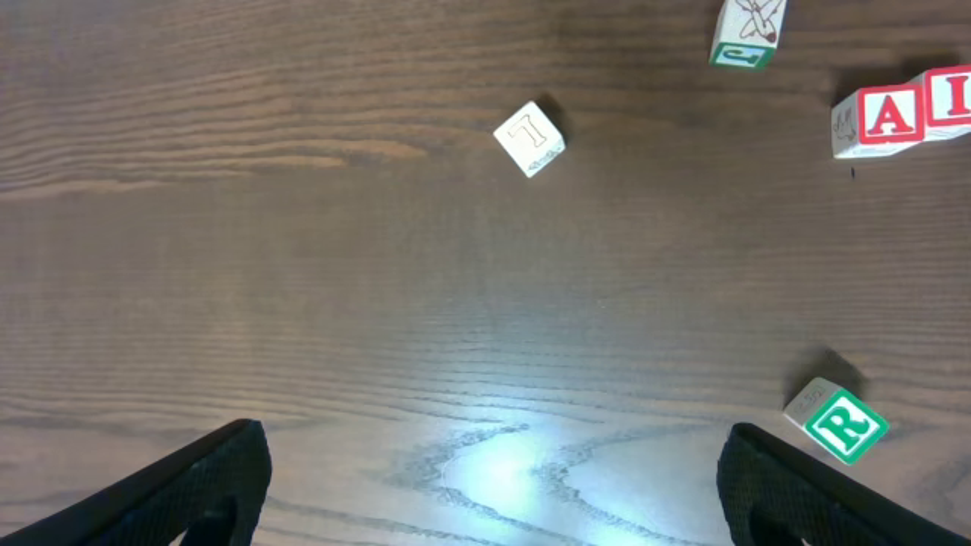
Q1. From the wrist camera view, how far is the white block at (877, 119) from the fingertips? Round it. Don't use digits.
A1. Twenty-seven centimetres.

